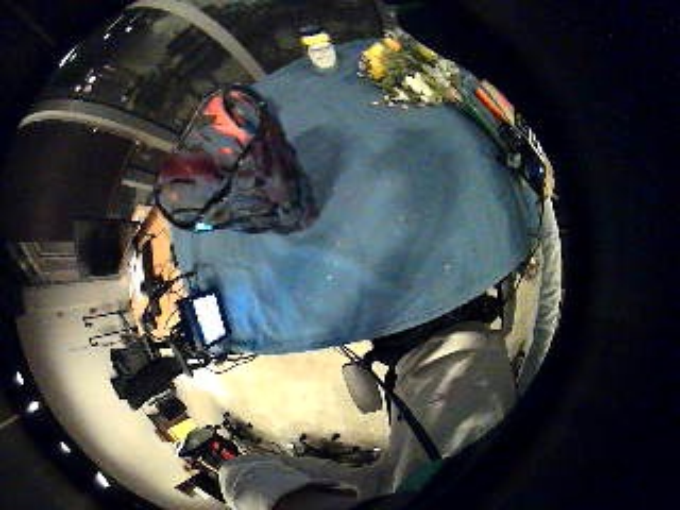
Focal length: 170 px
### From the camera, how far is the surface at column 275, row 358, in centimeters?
145.2 centimeters

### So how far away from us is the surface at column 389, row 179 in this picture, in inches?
10.8 inches

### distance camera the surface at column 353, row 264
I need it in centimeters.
30.1 centimeters

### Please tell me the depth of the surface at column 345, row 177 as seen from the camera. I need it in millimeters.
310 millimeters

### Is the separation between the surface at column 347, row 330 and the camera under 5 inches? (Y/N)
N

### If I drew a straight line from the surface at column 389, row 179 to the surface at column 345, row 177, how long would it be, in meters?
0.091 meters

